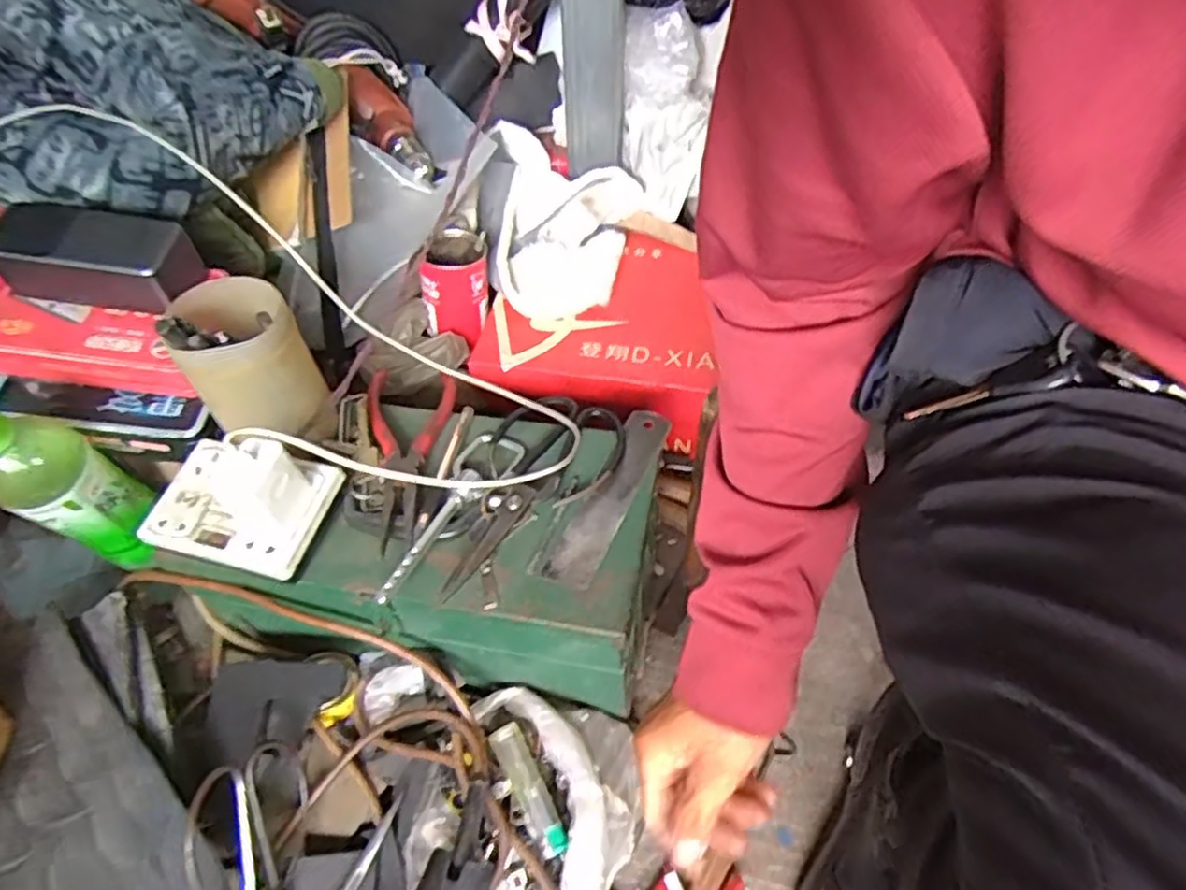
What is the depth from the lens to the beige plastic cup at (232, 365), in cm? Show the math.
Opposite edges: (206, 280), (294, 435)
Actual size across the view ≈ 12.0 cm
Size in pixels = √((294 − 206)² + (435 − 280)²) = 178 px
Focal length ≈ 720 px
Distance = focal length × actual size / size in pixels = 720 × 12.0 / 178 = 48.5 cm
